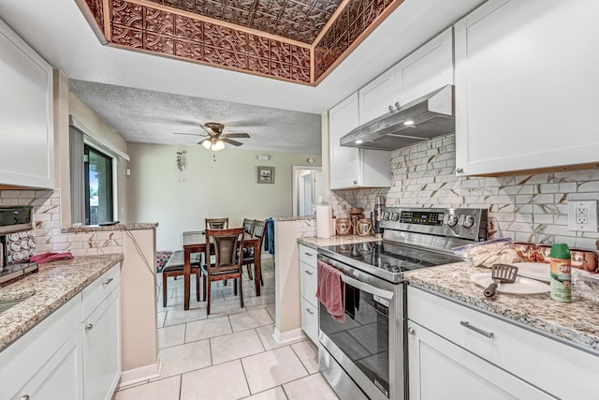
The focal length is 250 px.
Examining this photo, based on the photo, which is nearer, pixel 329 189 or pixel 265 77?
pixel 265 77

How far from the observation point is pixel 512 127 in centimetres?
106

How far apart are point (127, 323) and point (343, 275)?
155cm

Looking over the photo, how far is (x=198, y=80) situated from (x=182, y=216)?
356 cm

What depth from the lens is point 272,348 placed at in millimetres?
2104

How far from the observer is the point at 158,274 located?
410cm

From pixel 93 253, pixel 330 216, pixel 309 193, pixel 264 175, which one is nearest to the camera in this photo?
pixel 93 253

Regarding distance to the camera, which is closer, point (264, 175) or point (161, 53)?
point (161, 53)

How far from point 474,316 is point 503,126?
2.67 feet

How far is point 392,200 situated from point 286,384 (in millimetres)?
1623

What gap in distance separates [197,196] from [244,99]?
10.5 ft

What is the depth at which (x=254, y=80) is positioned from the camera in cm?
181

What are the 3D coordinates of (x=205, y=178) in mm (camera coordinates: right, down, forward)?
(-1862, -426, 4914)

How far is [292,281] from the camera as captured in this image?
2.25 metres

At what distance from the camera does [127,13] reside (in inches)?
55.2

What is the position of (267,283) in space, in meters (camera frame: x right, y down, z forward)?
(-0.48, 1.25, 3.72)

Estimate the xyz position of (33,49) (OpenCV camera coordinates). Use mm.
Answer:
(-1517, -858, 1414)

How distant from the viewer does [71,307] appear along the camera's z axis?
1.07 metres

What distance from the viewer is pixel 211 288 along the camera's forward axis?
3520mm

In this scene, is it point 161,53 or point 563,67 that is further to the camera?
point 161,53

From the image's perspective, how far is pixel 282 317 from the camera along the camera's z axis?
7.23 feet

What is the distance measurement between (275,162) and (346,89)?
3.54m

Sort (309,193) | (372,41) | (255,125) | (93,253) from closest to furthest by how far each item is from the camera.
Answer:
(372,41) < (93,253) < (255,125) < (309,193)
